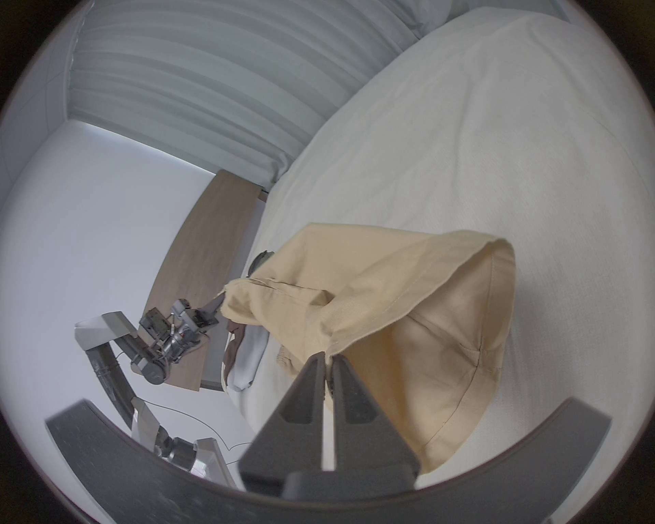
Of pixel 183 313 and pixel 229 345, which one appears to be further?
pixel 229 345

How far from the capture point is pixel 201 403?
653mm

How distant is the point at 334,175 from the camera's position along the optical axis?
47.0cm

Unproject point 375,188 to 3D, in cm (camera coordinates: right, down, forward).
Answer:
(8.6, -13.3, 29.7)

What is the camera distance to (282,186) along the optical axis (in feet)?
3.454

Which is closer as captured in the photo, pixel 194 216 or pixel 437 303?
pixel 437 303

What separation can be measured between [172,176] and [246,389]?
1529 mm

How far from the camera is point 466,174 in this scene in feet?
0.521

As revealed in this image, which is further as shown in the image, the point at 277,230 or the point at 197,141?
the point at 197,141

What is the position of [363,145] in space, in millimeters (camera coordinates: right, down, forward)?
(94, -299, 399)

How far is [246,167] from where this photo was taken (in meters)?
1.192

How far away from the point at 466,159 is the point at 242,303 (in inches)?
16.29

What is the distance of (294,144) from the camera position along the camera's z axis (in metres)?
1.100

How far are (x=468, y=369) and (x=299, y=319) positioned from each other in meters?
0.204

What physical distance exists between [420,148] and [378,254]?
20.8 centimetres

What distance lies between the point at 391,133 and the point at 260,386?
2.238 ft

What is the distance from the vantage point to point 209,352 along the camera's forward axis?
0.791 m

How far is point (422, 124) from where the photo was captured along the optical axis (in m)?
0.248

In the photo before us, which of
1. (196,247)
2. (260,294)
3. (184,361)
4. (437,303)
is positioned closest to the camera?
(437,303)

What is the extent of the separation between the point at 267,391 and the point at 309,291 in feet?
1.009

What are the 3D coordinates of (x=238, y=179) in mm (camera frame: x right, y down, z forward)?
(-730, -684, 1282)

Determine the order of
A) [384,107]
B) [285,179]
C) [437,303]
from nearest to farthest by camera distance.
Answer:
[437,303] < [384,107] < [285,179]

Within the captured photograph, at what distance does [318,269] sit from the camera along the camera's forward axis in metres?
0.249
